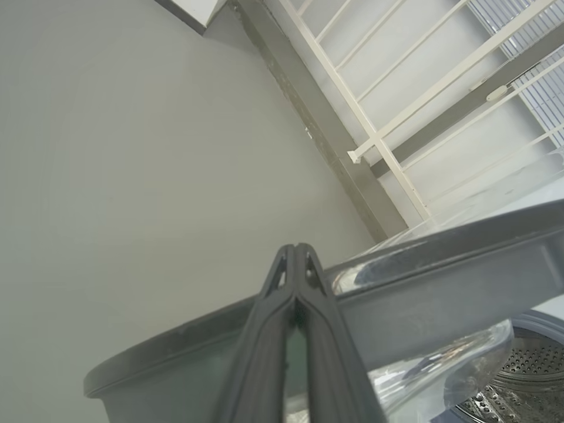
Given point column 203, row 289 and point column 283, row 223, return the one farther from the camera. point column 283, row 223
Given point column 190, row 291 and point column 98, row 338, return the one farther from the camera. point column 190, row 291
Given point column 132, row 331 and point column 182, row 283, return the one farther from the camera. point column 182, row 283
need distance point column 98, row 338 to point column 132, row 331 6.9 centimeters
